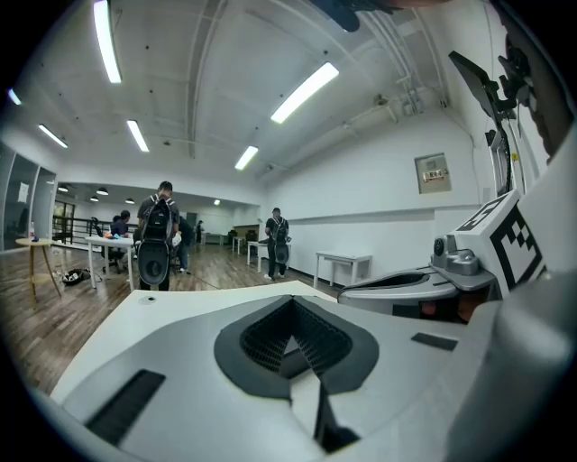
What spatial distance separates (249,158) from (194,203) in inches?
125.24

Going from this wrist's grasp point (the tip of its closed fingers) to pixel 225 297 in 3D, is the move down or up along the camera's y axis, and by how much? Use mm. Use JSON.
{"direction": "down", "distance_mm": 212}

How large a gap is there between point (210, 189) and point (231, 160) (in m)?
1.126

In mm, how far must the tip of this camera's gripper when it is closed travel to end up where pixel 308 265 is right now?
3165

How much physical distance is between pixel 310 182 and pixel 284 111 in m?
1.764

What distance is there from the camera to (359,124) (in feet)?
6.812

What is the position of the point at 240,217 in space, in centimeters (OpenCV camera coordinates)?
(-215.5, -50.0, 568.9)

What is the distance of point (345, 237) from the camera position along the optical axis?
8.047ft

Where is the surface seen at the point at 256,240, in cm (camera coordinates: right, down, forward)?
(-125.4, 41.3, 499.3)

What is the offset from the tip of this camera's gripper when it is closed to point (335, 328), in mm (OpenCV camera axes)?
(15, -4, -53)

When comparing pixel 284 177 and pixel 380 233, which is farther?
pixel 284 177

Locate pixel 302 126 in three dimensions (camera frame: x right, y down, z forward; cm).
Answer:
(26.1, -217.1, 247.8)

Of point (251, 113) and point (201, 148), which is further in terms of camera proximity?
point (201, 148)

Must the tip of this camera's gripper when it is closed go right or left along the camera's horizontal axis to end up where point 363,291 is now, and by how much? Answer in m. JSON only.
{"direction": "right", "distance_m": 0.063}

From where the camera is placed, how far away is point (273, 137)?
2.847 meters

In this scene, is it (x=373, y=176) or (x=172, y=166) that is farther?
(x=172, y=166)

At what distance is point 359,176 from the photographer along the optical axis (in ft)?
7.333

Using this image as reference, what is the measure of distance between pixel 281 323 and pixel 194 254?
5282mm

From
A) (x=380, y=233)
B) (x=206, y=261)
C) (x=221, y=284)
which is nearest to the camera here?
(x=380, y=233)

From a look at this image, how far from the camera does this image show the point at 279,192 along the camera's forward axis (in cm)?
419.0

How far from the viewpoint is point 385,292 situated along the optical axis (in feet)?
0.318

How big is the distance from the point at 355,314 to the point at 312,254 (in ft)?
10.143

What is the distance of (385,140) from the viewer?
1820 millimetres

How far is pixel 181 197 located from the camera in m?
3.959

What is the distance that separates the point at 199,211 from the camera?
479.9 centimetres

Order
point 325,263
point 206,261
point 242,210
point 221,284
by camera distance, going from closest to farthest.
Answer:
point 221,284 < point 325,263 < point 206,261 < point 242,210

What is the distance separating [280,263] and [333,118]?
10.388 ft
